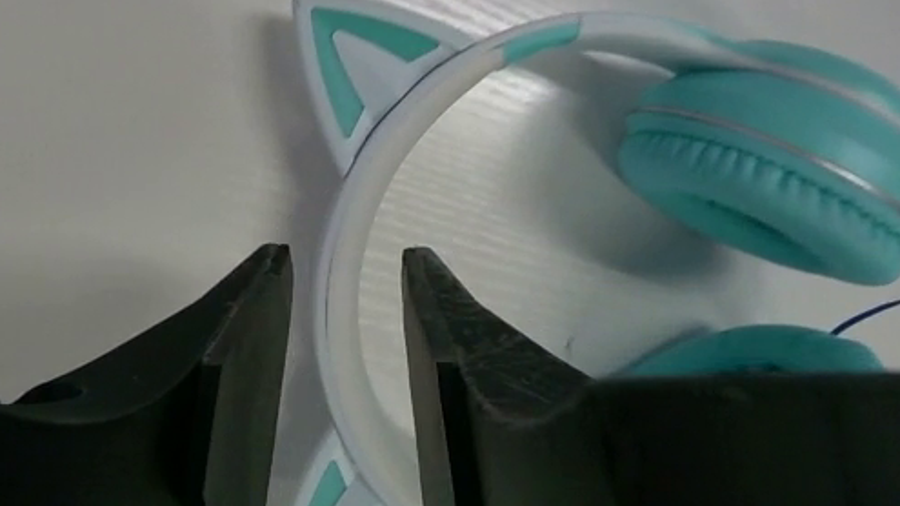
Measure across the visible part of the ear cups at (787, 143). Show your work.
Actual span ~ 6.1 cm
Edges: (749, 251), (821, 51)
Span in pixels = sqrt((821 - 749)**2 + (251 - 51)**2) = 213 px
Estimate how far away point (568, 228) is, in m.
0.244
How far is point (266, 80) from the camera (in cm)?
21.4
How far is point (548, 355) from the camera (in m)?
0.089
